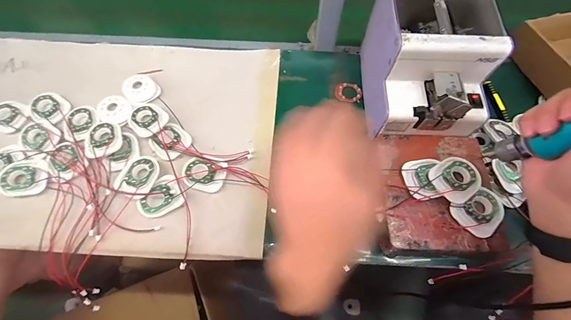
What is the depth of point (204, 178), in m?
0.397
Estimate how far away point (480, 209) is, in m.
0.329
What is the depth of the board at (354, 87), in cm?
46.1
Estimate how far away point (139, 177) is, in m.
0.385
